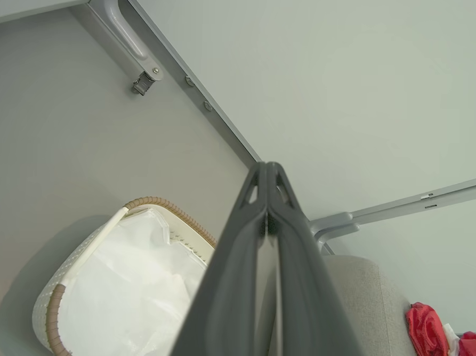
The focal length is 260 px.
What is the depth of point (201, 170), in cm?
76.0
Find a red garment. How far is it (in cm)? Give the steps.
Pixel: (425, 328)
Opposite edges: (410, 336), (442, 325)
Size in the image = √((442 - 410)² + (336 - 325)²) = 34 px
Physical size ≈ 7.5 cm
Depth = focal length × physical size / size in the image = 260 × 7.5 / 34 = 57.4 cm
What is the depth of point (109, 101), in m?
0.584
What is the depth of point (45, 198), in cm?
42.4
